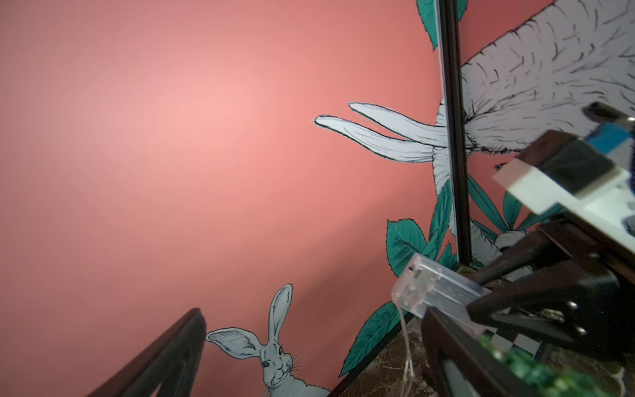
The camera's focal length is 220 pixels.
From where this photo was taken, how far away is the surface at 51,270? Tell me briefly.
10.5 inches from the camera.
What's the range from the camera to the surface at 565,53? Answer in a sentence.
It's roughly 17.1 inches from the lens.
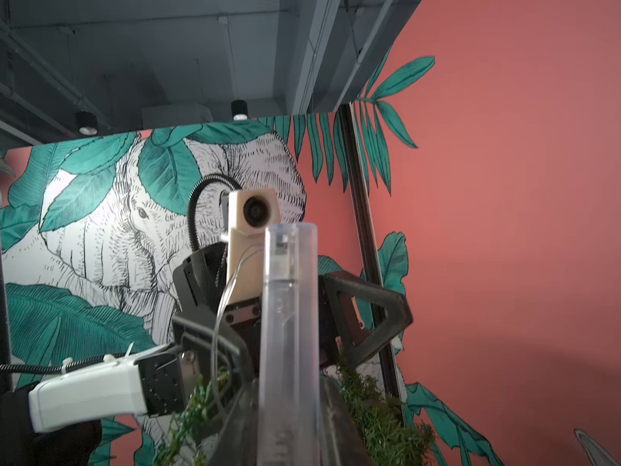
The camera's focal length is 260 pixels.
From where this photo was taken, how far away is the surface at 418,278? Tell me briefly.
24.0 inches from the camera.
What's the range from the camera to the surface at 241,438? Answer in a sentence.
It's roughly 2.4 inches from the lens.
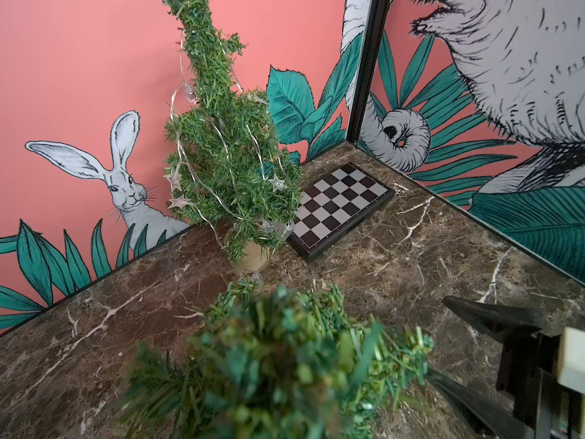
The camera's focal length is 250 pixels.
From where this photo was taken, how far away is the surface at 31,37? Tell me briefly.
10.9 inches from the camera.
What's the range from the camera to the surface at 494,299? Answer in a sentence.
It's roughly 19.6 inches from the lens.
